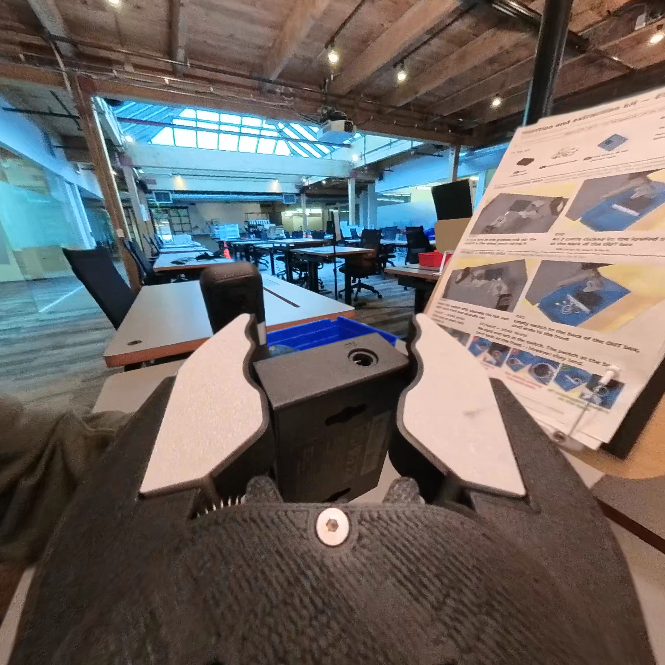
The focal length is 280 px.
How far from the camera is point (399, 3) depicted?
3250 mm

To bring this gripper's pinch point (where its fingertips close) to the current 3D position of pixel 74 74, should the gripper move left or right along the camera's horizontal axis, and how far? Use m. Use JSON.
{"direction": "left", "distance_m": 3.324}

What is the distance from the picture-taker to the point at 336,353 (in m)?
0.101

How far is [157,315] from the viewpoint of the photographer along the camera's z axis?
41.22 inches

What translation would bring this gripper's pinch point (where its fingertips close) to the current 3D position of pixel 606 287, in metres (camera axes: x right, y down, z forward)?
(0.312, -0.043, 0.173)

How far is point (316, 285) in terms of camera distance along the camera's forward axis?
4598 mm

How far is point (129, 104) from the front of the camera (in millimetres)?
4609

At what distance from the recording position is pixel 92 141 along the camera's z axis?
3.881m

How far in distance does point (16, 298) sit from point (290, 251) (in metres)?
4.341

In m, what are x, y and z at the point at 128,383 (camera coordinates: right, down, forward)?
(-0.475, 0.119, 0.650)

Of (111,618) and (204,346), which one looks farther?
(204,346)

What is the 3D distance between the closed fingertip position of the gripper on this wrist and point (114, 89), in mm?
5853

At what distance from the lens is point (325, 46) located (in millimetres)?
3933

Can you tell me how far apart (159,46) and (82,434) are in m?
5.652

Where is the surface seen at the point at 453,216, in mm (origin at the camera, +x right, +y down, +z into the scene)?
(815, -780, 1874)

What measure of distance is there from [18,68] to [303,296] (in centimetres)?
524.8

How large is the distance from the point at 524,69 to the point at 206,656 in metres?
7.042

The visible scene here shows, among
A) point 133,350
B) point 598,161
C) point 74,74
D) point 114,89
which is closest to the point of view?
point 598,161

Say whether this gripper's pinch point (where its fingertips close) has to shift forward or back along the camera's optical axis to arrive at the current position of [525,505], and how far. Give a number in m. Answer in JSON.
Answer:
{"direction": "back", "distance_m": 0.087}

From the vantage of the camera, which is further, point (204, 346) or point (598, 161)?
point (598, 161)

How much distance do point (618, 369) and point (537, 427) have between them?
326 millimetres

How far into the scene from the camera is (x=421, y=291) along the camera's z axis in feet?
8.636

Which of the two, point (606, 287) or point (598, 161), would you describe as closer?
point (606, 287)

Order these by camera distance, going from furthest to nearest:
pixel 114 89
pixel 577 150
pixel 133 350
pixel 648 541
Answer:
1. pixel 114 89
2. pixel 133 350
3. pixel 577 150
4. pixel 648 541

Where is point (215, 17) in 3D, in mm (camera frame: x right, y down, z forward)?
(-1395, -3771, 3340)

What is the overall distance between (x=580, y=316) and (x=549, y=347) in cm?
4.8

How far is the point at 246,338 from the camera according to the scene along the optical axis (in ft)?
0.348
